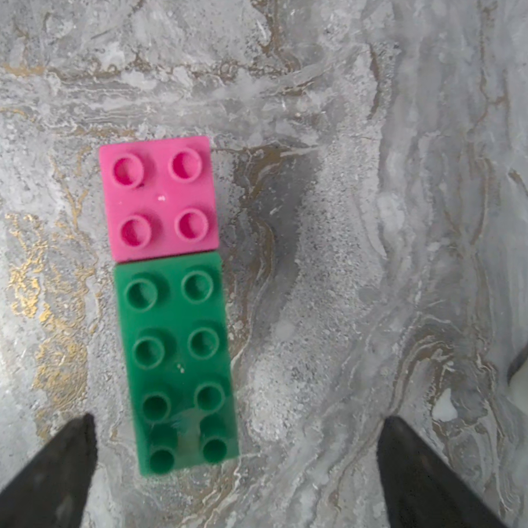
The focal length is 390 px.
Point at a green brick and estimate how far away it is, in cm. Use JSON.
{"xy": [179, 360], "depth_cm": 11.7}
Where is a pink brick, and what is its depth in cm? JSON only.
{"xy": [160, 197], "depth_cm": 11.3}
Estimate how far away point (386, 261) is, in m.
0.240
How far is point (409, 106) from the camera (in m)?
0.234
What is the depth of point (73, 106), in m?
0.194
